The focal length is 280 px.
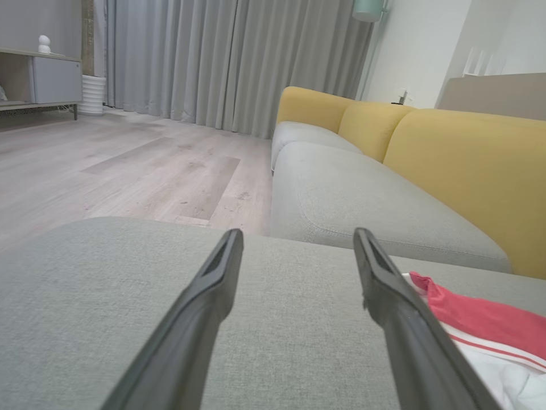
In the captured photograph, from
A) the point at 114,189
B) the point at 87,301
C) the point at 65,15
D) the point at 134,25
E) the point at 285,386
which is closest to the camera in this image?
the point at 285,386

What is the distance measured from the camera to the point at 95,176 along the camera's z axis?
4.737ft

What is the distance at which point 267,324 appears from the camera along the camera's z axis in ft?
0.785

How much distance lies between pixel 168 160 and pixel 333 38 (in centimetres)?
247.9

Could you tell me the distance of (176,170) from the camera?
1748 millimetres

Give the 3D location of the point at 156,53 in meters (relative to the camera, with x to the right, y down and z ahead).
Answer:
(-1.290, -1.682, 3.228)

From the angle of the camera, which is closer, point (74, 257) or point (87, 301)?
point (87, 301)

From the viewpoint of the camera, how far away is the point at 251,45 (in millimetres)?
3210

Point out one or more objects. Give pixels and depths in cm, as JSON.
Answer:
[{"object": "yellow-backed upholstered sofa", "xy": [503, 170], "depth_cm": 74.2}]

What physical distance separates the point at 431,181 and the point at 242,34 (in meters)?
2.927

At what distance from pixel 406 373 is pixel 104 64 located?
158.12 inches

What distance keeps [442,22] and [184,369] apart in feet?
7.702

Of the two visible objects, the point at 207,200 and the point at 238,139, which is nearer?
the point at 207,200

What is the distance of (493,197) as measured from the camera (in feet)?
2.475

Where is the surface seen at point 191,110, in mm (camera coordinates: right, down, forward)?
(-965, -1127, 3447)

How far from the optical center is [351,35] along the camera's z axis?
125.24 inches

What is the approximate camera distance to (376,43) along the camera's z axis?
2.948 m

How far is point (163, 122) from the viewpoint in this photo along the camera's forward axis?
314.8 centimetres
